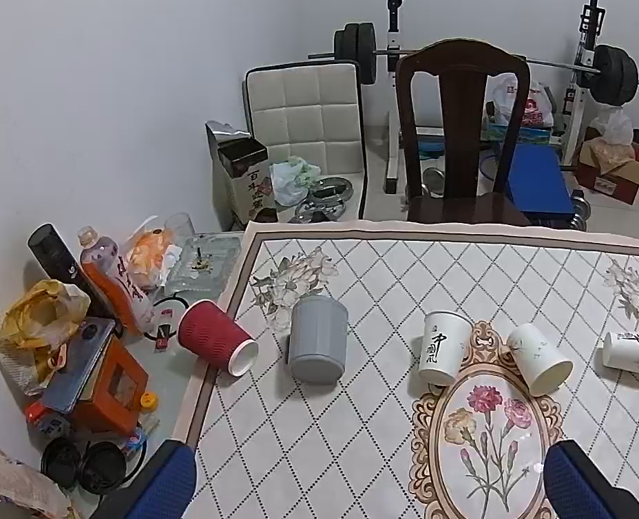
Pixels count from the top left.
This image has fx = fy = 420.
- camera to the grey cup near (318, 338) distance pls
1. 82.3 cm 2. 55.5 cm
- 2
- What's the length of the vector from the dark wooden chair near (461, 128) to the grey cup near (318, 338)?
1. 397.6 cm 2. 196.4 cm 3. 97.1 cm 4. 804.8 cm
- 3
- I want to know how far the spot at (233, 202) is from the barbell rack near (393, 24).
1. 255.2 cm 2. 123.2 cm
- 2
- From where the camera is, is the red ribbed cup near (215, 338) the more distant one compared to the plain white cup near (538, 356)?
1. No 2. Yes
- 2
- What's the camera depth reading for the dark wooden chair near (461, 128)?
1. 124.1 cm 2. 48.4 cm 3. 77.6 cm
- 1
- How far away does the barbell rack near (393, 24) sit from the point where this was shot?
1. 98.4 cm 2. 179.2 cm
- 2
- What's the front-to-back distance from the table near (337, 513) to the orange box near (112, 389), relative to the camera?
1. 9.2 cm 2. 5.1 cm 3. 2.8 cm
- 1
